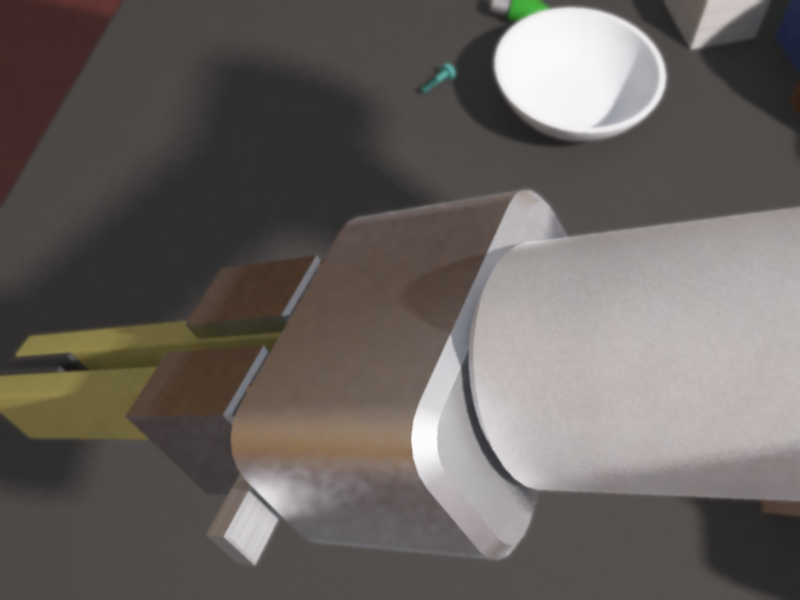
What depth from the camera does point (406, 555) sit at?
1.540 feet

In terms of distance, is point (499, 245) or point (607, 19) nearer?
point (499, 245)

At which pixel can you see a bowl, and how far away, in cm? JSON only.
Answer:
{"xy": [579, 73], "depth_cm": 62.6}

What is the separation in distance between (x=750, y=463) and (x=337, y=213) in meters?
0.440

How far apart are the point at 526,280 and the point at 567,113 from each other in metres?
0.460

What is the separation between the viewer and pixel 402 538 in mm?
185

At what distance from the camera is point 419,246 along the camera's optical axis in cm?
19.9

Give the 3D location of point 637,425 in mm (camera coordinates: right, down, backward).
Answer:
(36, 19, -153)

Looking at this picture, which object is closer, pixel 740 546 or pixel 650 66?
pixel 740 546

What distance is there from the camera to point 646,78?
0.603 metres

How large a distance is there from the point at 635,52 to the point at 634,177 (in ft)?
0.267

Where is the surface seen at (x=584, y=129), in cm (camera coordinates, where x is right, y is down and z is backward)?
(10.3, -9.5, -56.6)

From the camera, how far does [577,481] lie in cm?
16.9

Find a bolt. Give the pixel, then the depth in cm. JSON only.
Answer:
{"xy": [444, 73], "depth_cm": 62.0}

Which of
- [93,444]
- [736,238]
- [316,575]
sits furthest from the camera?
[93,444]

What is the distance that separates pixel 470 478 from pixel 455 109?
467mm

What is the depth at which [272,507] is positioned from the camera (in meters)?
0.201

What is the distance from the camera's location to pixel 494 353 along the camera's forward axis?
167 mm

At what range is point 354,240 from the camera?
213mm
